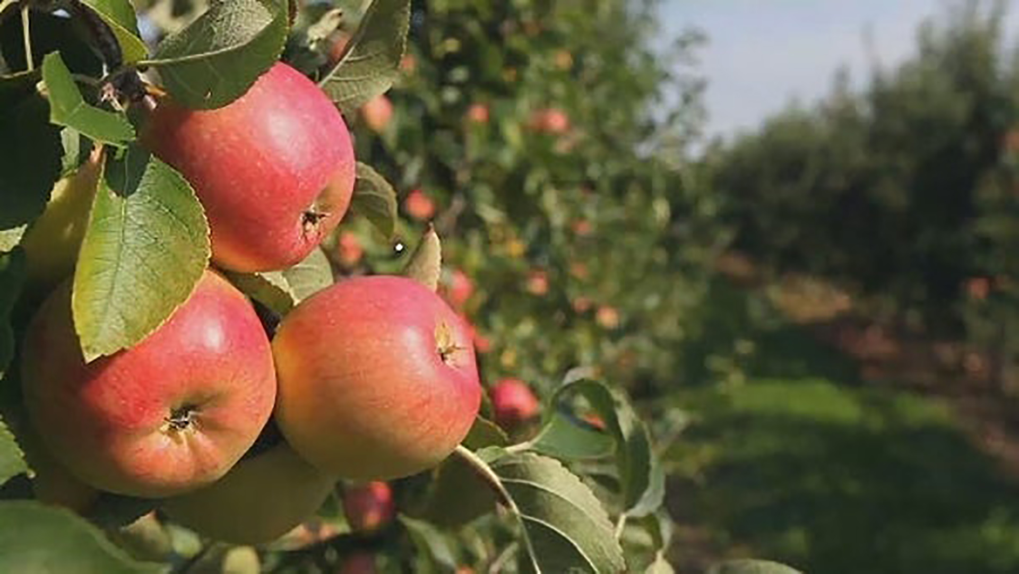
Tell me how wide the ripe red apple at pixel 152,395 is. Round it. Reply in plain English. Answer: Edge to edge, the ripe red apple at pixel 152,395 spans 3 inches.
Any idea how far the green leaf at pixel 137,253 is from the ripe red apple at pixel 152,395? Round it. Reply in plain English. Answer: Going straight from the green leaf at pixel 137,253 to the ripe red apple at pixel 152,395 covers 2 inches.
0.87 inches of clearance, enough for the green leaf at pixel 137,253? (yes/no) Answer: No.
